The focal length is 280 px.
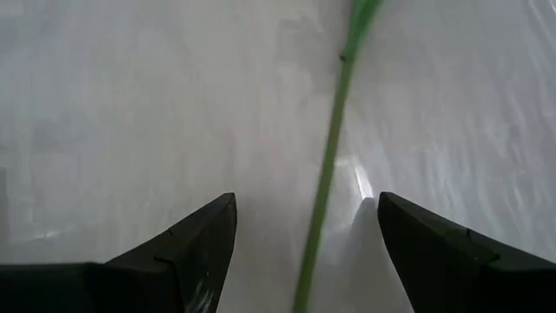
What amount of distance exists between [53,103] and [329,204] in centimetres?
13.3

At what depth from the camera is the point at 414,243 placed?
0.081m

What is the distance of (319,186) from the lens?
12.1cm

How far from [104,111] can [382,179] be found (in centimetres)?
12.9

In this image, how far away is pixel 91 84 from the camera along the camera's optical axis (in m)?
0.130

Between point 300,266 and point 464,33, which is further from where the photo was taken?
point 464,33

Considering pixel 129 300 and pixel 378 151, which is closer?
pixel 129 300

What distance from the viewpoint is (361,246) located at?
4.54 inches

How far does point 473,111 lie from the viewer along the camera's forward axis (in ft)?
0.430

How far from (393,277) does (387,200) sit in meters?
0.038

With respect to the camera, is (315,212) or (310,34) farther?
(310,34)

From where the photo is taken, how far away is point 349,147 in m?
0.125

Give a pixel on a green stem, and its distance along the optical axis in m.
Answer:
(330, 174), 0.122 m

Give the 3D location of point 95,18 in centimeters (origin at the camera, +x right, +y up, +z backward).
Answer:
(-9.3, 7.0, -13.9)

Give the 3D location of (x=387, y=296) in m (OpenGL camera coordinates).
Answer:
(0.042, -0.055, -0.111)

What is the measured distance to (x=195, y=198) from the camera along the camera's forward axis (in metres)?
0.119

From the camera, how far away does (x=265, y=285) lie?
11.1 centimetres
